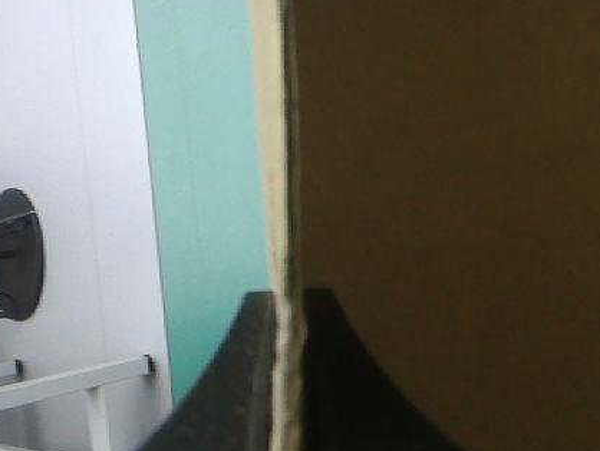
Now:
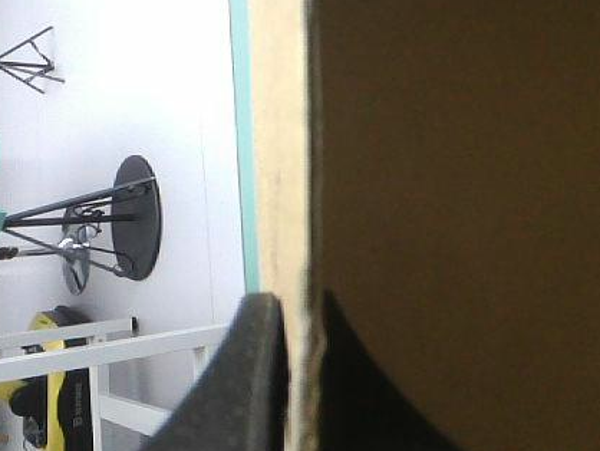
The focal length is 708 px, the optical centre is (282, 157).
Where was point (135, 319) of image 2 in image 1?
[19, 362]
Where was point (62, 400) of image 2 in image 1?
out of view
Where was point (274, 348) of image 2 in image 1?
on the gripper
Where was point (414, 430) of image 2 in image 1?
on the gripper
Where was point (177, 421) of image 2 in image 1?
on the gripper
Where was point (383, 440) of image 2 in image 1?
on the gripper
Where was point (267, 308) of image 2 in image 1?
on the gripper
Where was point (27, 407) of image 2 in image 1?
out of view
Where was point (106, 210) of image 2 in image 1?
out of view
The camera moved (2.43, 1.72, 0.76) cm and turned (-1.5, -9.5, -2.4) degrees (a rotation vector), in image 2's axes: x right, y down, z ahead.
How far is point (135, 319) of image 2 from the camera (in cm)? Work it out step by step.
Same point in image 1: (19, 362)
Lens distortion: small
Corrected for the turn = (19, 362) rotated by (1.5, 9.5, 2.4) degrees = (140, 325)
Disparity in y = 325 − 319 = 6 px, too small to triangulate
Estimated depth ≈ 260.6 cm
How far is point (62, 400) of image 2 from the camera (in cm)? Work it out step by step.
Same point in image 1: out of view, so can't triangulate
Estimated depth ≈ 264.0 cm
